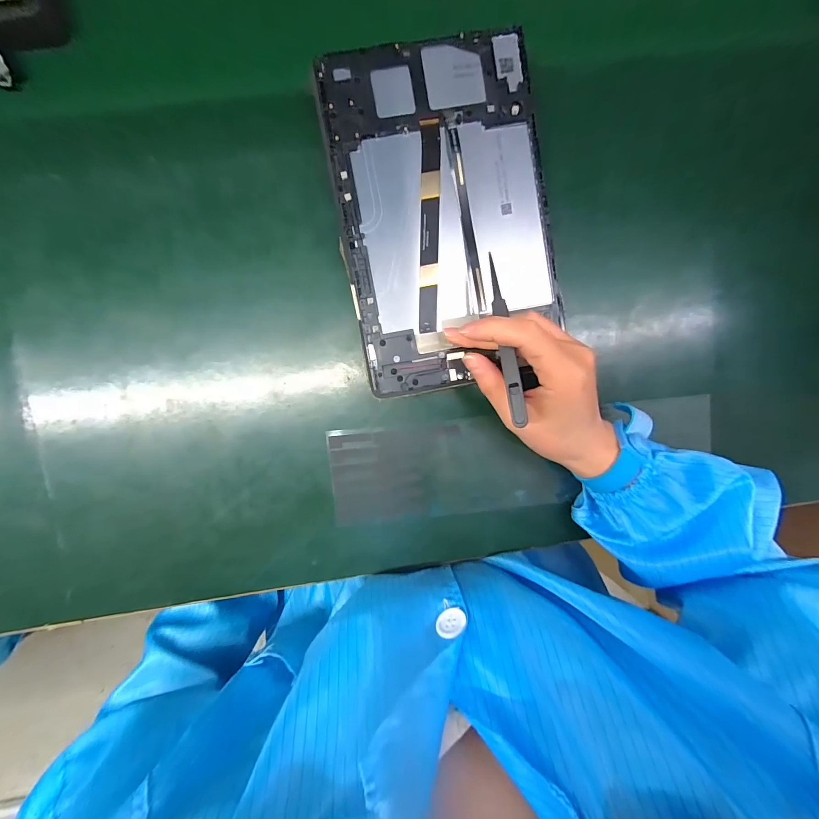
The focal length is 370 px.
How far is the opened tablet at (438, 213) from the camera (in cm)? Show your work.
Edges: (415, 41), (467, 384)
True size ≈ 25.5 cm
Size in pixels = √((467 - 415)² + (384 - 41)²) = 347 px
Distance = focal length · true size / size in pixels = 370 · 25.5 / 347 = 27.2 cm
